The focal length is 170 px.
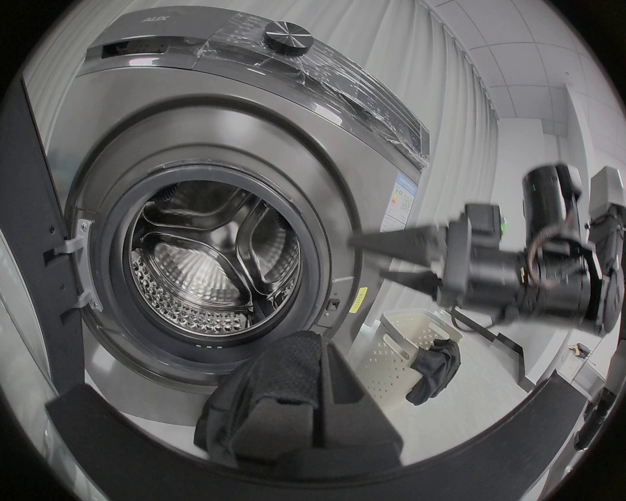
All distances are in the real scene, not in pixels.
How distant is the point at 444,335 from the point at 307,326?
2.468ft

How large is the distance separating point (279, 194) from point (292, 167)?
0.127 feet

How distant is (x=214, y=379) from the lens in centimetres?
24.5

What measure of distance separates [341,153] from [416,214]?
3.015 feet

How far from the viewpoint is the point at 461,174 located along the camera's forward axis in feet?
3.29

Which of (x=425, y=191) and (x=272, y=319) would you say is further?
(x=425, y=191)

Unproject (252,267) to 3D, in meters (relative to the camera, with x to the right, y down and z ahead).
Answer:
(-0.196, 0.056, 0.525)

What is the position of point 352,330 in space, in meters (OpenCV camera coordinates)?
(0.086, 0.176, 0.343)

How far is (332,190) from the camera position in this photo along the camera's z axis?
0.734 feet

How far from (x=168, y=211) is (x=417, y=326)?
111.9 cm

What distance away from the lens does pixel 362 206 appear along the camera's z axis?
0.811ft

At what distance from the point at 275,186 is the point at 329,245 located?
118mm

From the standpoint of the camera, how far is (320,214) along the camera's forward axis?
0.762ft

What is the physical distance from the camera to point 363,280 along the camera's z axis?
302mm

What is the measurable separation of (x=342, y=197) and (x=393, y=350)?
0.53m

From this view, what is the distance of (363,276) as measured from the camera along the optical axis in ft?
0.98

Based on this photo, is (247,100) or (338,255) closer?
(247,100)

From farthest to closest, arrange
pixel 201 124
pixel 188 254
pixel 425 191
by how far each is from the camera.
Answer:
pixel 425 191 > pixel 188 254 > pixel 201 124

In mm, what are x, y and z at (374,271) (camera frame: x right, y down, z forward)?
(116, 40, 305)

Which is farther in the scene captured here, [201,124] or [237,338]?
[237,338]

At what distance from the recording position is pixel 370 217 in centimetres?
26.0

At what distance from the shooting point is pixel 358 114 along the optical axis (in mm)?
188

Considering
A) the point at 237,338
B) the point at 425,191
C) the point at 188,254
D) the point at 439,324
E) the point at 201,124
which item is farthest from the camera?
the point at 425,191
